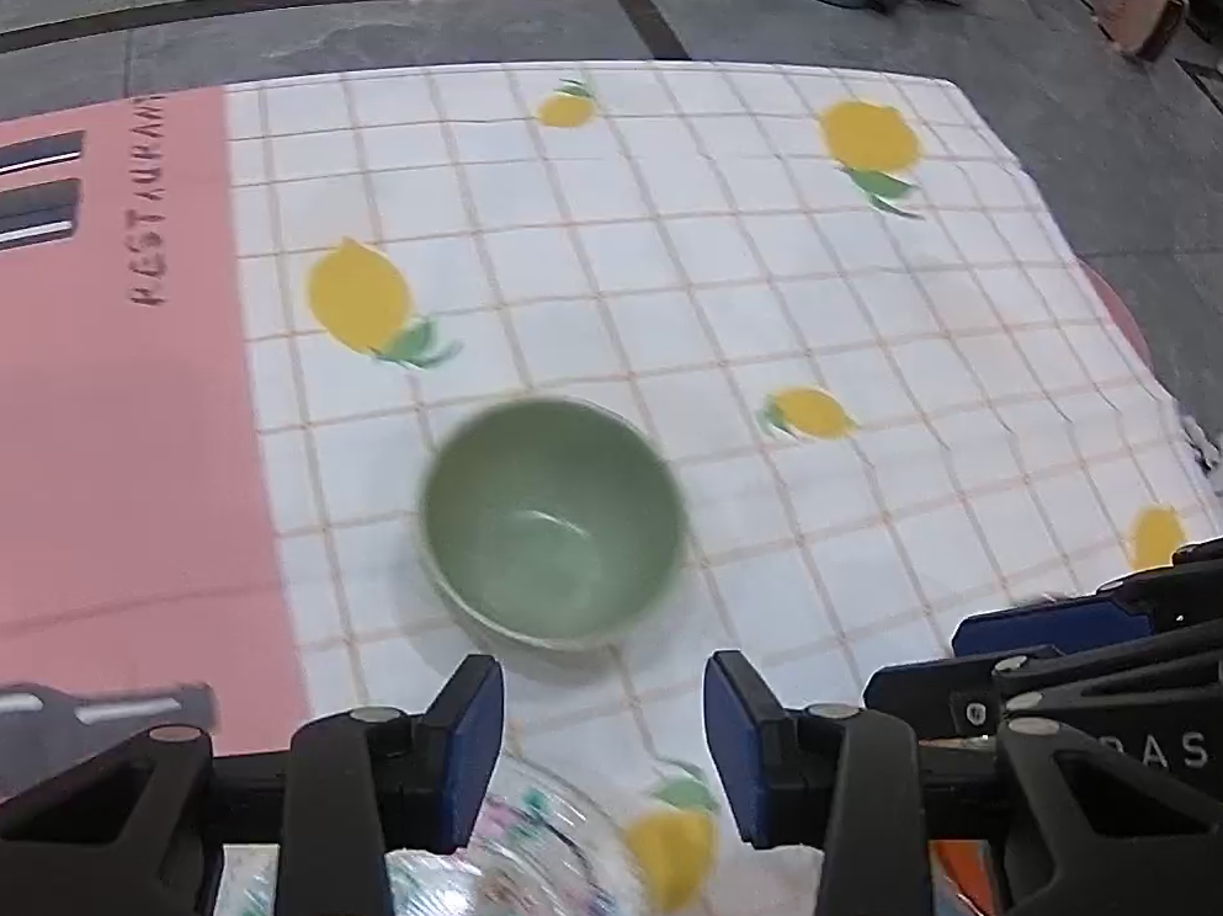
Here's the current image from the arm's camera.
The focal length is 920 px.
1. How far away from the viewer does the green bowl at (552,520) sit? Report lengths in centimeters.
36.8
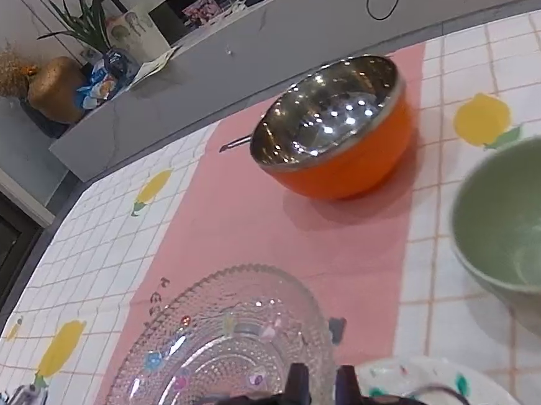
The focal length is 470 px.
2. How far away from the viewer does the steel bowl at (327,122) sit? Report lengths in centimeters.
36.8
